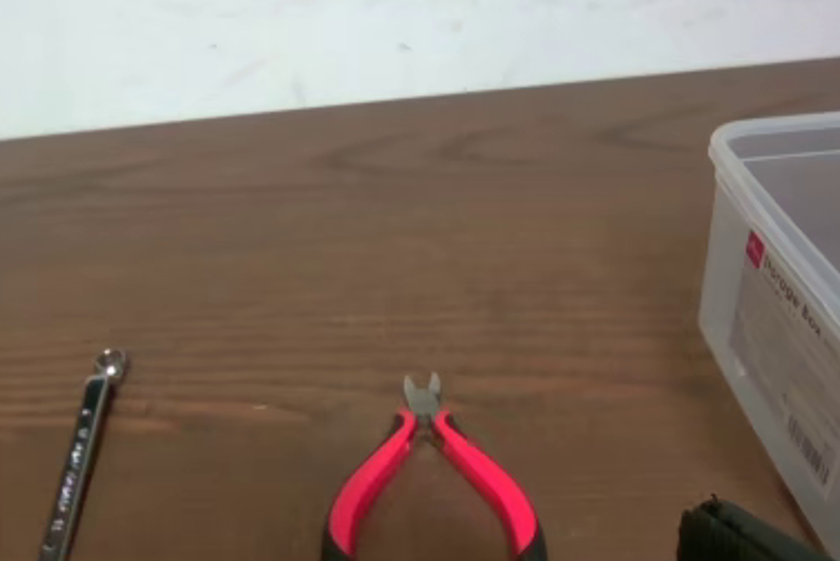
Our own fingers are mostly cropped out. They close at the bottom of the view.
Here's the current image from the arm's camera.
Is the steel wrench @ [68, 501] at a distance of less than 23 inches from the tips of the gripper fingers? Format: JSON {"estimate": true}
